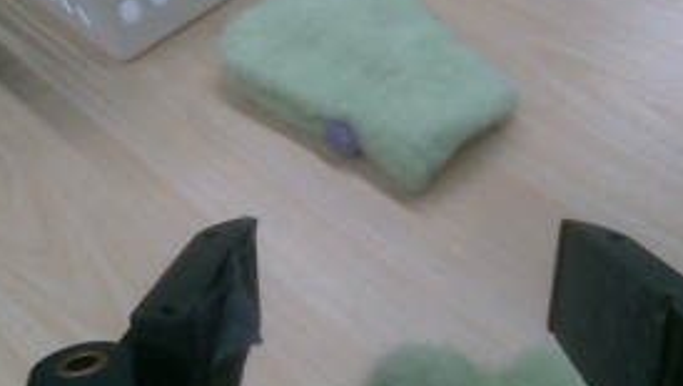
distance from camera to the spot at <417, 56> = 21 cm
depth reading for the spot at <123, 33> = 24 cm
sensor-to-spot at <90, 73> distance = 25 cm
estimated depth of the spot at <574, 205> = 18 cm
